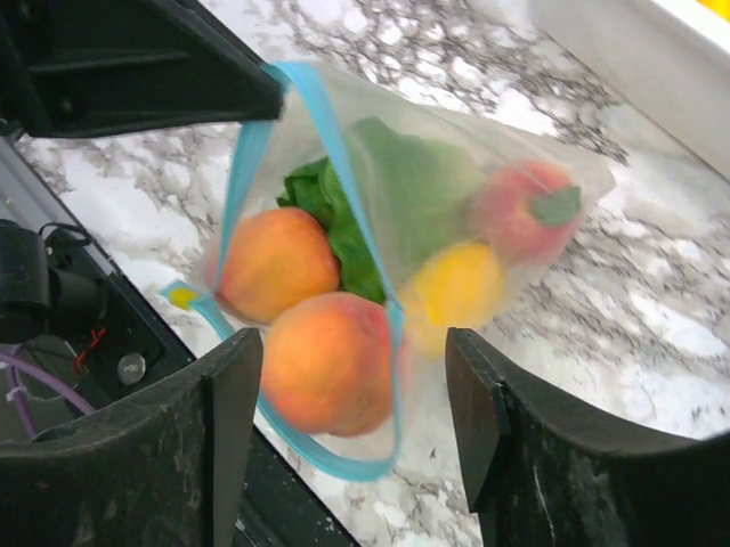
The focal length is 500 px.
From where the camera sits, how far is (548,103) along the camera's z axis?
430 mm

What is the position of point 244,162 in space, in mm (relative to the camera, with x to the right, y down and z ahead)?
(-48, -45, 201)

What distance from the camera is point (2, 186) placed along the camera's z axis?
58.1 cm

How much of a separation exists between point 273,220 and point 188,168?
279mm

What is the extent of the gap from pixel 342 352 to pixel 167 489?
160mm

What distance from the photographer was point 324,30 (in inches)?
20.15

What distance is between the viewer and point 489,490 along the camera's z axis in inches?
3.73

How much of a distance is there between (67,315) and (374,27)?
0.402 m

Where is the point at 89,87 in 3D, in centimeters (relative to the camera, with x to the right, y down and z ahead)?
(-9.6, -6.5, 17.3)

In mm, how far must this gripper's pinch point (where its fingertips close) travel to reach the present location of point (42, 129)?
131

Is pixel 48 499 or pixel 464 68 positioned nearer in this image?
pixel 48 499

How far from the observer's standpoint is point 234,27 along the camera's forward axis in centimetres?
54.2

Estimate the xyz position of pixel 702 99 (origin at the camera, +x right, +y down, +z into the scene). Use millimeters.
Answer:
(224, -116, 319)

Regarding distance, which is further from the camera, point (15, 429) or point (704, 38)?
point (15, 429)

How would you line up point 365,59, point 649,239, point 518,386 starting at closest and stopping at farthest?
point 518,386 < point 649,239 < point 365,59

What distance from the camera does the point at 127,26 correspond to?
0.163 m

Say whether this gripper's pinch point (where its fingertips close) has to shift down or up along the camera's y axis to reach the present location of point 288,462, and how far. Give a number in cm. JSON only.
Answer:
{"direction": "down", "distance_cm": 14.1}

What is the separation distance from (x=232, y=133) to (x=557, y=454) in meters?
0.505

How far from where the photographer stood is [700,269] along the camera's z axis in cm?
36.8

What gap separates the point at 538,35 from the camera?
44.8 centimetres

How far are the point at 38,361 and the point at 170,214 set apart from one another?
7.72 inches

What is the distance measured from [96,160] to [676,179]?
1.884ft

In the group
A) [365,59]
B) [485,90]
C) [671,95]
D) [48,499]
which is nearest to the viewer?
[48,499]

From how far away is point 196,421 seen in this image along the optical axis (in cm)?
9.1

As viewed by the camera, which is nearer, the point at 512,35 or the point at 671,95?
the point at 671,95

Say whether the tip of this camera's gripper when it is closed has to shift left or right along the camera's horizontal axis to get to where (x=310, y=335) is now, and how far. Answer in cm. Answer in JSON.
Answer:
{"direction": "left", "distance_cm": 2.3}

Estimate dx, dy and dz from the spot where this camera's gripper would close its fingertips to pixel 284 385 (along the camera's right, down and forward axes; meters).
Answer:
(-0.035, 0.034, 0.085)
